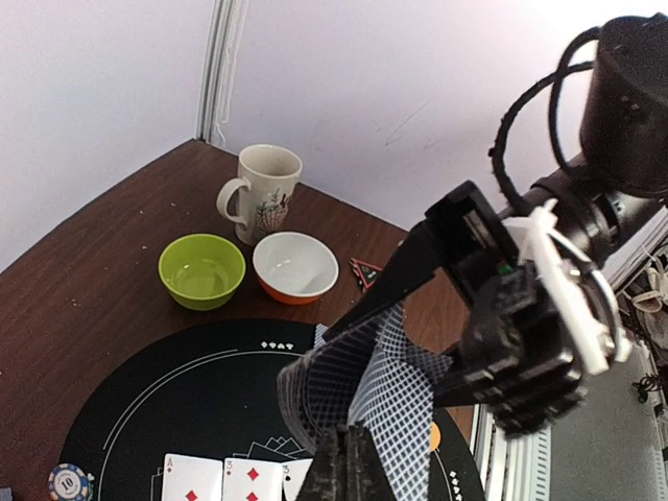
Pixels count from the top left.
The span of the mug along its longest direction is 15.2 cm.
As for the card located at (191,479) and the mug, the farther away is the mug.
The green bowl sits 46.1 cm from the camera.
